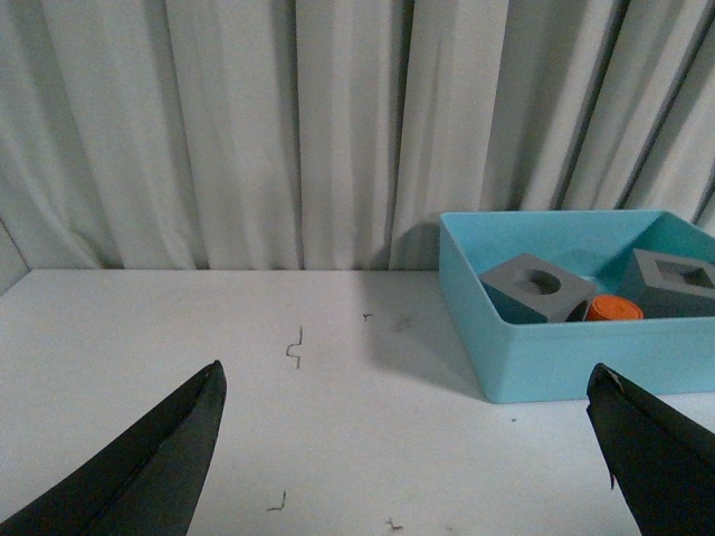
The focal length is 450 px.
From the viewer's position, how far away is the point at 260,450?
386 millimetres

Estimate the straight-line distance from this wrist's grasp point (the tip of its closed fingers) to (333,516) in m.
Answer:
0.287

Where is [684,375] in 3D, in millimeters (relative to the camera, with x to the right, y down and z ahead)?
(321, 99, 433)

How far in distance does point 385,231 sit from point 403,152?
11.5 cm

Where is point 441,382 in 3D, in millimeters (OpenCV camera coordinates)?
(87, 111, 459)

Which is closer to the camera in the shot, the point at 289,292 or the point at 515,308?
the point at 515,308

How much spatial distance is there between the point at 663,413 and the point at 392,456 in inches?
13.02

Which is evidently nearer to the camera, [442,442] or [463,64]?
[442,442]

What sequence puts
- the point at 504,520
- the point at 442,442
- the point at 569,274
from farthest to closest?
the point at 569,274
the point at 442,442
the point at 504,520

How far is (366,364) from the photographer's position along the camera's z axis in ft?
1.575

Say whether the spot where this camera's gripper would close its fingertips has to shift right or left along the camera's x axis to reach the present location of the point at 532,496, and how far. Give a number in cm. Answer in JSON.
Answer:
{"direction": "right", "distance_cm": 13.1}

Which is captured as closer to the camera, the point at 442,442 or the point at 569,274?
the point at 442,442

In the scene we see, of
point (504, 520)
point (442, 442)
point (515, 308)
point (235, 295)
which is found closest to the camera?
point (504, 520)

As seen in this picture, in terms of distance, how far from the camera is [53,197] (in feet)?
1.886

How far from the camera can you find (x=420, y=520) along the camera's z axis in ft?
1.098

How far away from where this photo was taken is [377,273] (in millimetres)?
638

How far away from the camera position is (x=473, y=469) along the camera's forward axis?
0.372 m

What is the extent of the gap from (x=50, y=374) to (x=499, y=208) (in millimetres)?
569

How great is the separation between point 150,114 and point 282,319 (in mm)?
284

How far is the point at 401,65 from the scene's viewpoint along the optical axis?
0.495 metres

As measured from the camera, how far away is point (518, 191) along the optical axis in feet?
1.935

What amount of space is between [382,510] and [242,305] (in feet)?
1.022

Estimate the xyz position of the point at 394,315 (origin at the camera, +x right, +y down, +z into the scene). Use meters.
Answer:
(0.047, 0.051, 0.553)

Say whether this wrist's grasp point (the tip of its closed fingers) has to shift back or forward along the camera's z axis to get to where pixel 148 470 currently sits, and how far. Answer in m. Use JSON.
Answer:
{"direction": "back", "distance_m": 0.032}

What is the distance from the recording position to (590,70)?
50.2cm

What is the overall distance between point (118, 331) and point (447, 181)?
433 mm

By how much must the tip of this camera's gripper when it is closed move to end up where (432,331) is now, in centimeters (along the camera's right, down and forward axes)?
(8.1, 4.6, 42.7)
